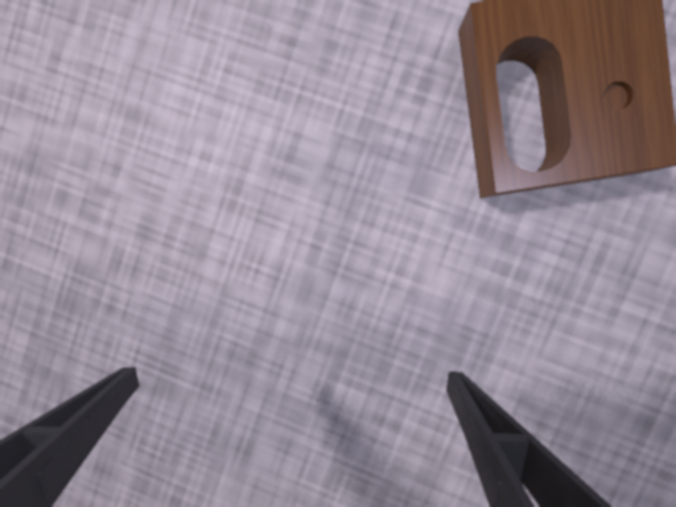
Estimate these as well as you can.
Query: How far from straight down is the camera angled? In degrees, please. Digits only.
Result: 6
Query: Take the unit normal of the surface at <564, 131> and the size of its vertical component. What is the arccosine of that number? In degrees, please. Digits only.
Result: 88
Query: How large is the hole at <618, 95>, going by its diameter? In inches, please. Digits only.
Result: 0.5
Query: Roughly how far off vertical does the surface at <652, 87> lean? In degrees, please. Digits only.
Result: 90
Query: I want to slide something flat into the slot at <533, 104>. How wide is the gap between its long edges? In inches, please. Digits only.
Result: 1.1
